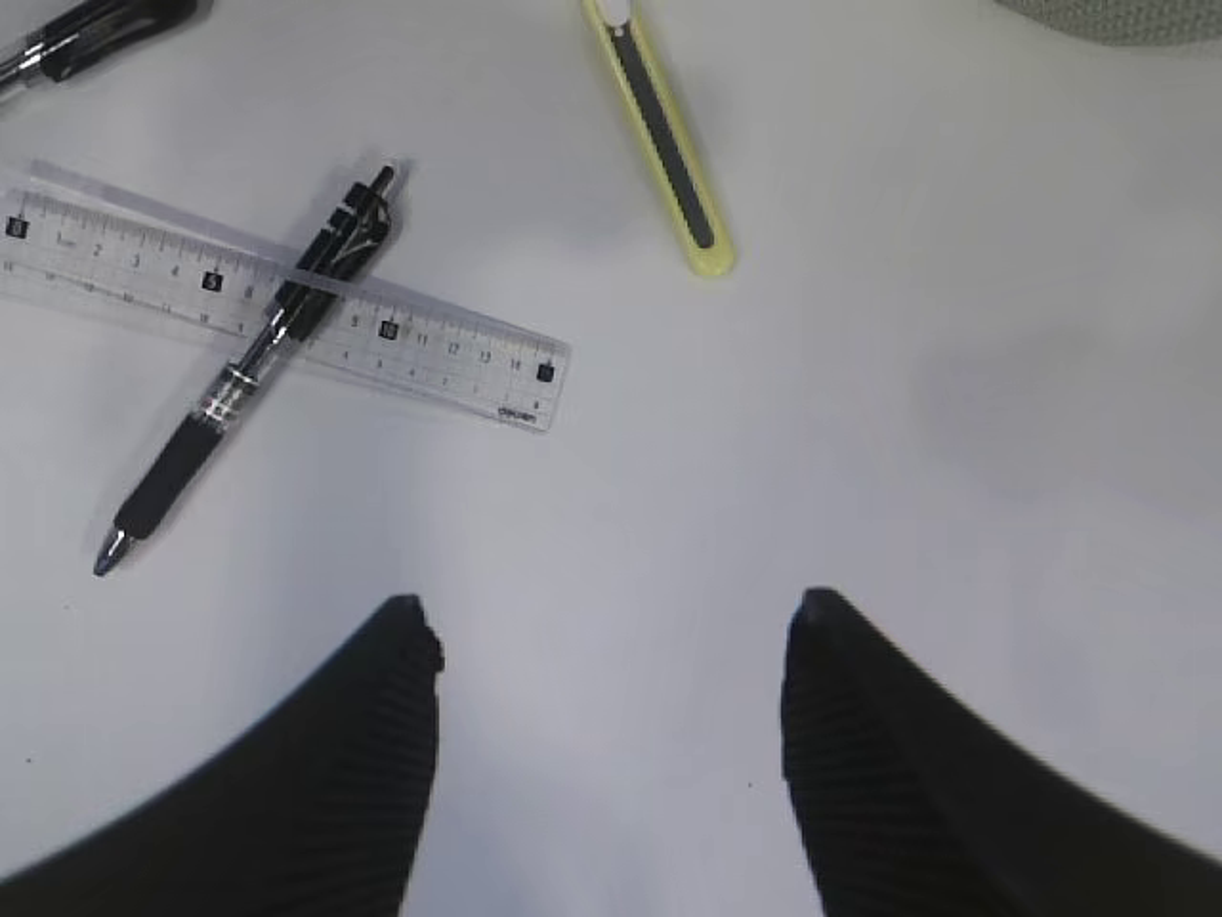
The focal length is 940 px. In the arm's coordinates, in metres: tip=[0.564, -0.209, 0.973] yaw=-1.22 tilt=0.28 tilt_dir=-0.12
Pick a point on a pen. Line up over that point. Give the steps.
Pen: pixel (354, 234)
Going straight down, the gripper lands at: (522, 403)
Gap right in the image ≈ -0.049 m
Gap up in the image ≈ 0.053 m
Image right, in the arm's axes = (cos(yaw), sin(yaw)) = (cos(-1.22), sin(-1.22)) = (0.344, -0.939)
Image up, in the arm's axes = (-sin(yaw), cos(yaw)) = (0.939, 0.344)
Move = gap right × image right + gap up × image up = -0.049 × (0.344, -0.939) + 0.053 × (0.939, 0.344) = (0.033, 0.064) m
New position = tip + move = (0.564, -0.209) + (0.033, 0.064) = (0.597, -0.145) m
Length of the move = √(0.033² + 0.064²) = 0.072 m
Lined up to begin with (within 0.02 m)? 0.072 ≥ 0.02, so no
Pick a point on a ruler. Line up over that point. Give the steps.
Ruler: pixel (90, 258)
Going straight down, the gripper lands at: (522, 403)
Gap right in the image ≈ -0.119 m
Gap up in the image ≈ 0.046 m
Image right, in the arm's axes = (cos(yaw), sin(yaw)) = (cos(-1.22), sin(-1.22)) = (0.344, -0.939)
Image up, in the arm's axes = (-sin(yaw), cos(yaw)) = (0.939, 0.344)
Move = gap right × image right + gap up × image up = -0.119 × (0.344, -0.939) + 0.046 × (0.939, 0.344) = (0.002, 0.128) m
New position = tip + move = (0.564, -0.209) + (0.002, 0.128) = (0.566, -0.081) m
Length of the move = √(0.002² + 0.128²) = 0.128 m
Lined up to begin with (within 0.02 m)? 0.128 ≥ 0.02, so no
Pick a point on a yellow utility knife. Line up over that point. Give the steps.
Yellow utility knife: pixel (669, 148)
Going straight down, the gripper lands at: (522, 403)
Gap right in the image ≈ 0.047 m
Gap up in the image ≈ 0.079 m
Image right, in the arm's axes = (cos(yaw), sin(yaw)) = (cos(-1.22), sin(-1.22)) = (0.344, -0.939)
Image up, in the arm's axes = (-sin(yaw), cos(yaw)) = (0.939, 0.344)
Move = gap right × image right + gap up × image up = 0.047 × (0.344, -0.939) + 0.079 × (0.939, 0.344) = (0.090, -0.017) m
New position = tip + move = (0.564, -0.209) + (0.090, -0.017) = (0.654, -0.226) m
Length of the move = √(0.090² + (-0.017)²) = 0.092 m
Lined up to begin with (within 0.02 m)? 0.092 ≥ 0.02, so no
